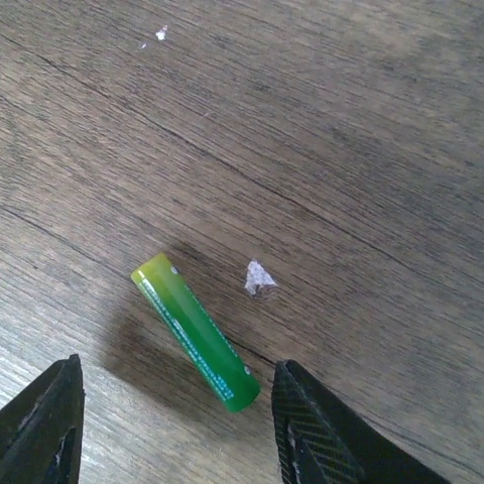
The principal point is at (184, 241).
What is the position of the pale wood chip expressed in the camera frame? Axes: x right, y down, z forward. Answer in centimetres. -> (1.9, 1.0, 10.2)
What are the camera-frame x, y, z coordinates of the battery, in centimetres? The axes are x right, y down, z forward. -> (0.3, 2.2, 9.5)
